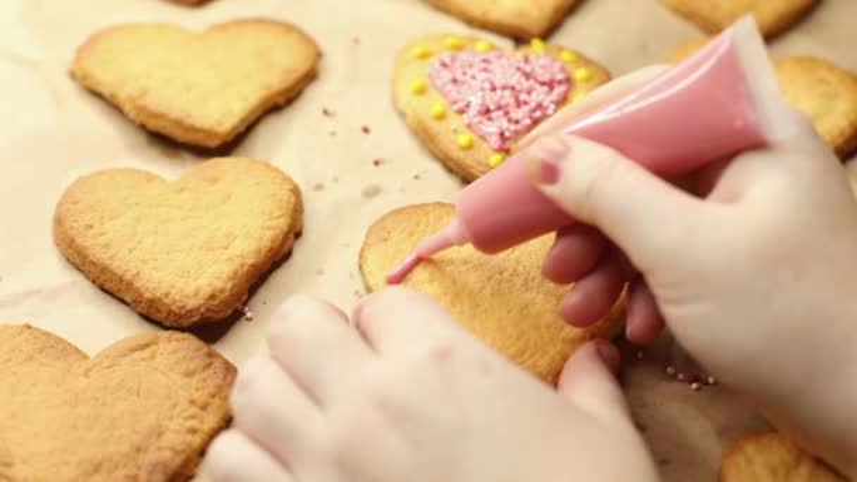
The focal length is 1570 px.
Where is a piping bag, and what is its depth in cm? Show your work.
Pixel: (639, 131)
Edges: (388, 275), (771, 69)
Span in the image = √((771 - 388)² + (275 - 69)²) = 435 px
Actual span ≈ 10.6 cm
Depth = focal length × actual span / span in the image = 1570 × 10.6 / 435 = 38.3 cm
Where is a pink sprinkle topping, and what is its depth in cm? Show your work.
Pixel: (501, 92)
Edges: (432, 83), (565, 97)
Span in the image = √((565 - 432)² + (97 - 83)²) = 134 px
Actual span ≈ 4.4 cm
Depth = focal length × actual span / span in the image = 1570 × 4.4 / 134 = 51.6 cm
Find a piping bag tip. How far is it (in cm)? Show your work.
Pixel: (429, 250)
Edges: (386, 281), (461, 227)
Span in the image = √((461 - 386)² + (281 - 227)²) = 92 px
Actual span ≈ 2.5 cm
Depth = focal length × actual span / span in the image = 1570 × 2.5 / 92 = 42.7 cm
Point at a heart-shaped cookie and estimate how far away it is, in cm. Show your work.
Pixel: (484, 288)
Edges: (371, 229), (611, 336)
Span in the image = √((611 - 371)² + (336 - 229)²) = 263 px
Actual span ≈ 7.6 cm
Depth = focal length × actual span / span in the image = 1570 × 7.6 / 263 = 45.4 cm
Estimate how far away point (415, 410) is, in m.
0.372
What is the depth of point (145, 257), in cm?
46.5
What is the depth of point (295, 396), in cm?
38.7
